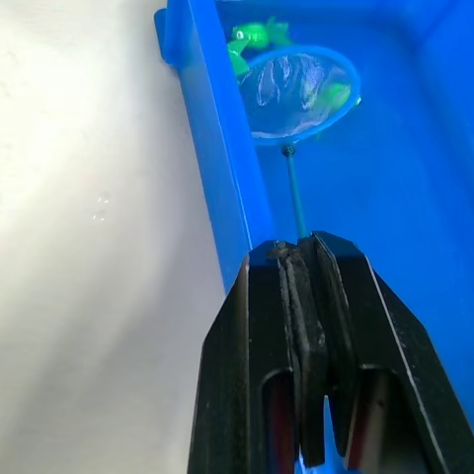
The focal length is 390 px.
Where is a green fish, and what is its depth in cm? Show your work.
Location: (262, 35)
Edge pixels: (232, 38), (287, 30)
Size in pixels = √((287 − 232)² + (38 − 30)²) = 56 px
Actual size ≈ 3.5 cm
Distance from the camera = focal length × actual size / size in pixels = 390 × 3.5 / 56 = 24.4 cm
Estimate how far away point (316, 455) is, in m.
0.067
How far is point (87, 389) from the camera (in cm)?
15.2
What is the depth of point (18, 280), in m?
0.166
